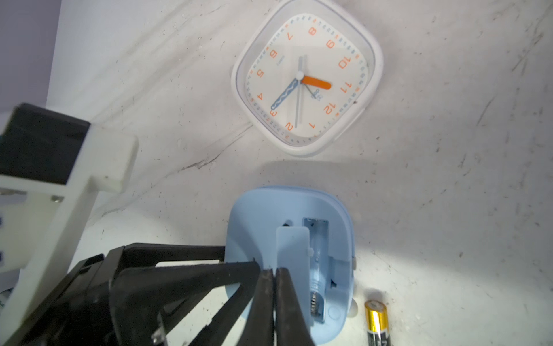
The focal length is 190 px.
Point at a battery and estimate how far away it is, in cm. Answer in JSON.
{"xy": [375, 308], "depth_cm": 13.4}
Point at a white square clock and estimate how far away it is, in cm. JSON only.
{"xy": [310, 65], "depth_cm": 14.0}
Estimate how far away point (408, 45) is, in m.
0.147
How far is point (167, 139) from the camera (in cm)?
23.2
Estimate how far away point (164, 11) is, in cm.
25.2
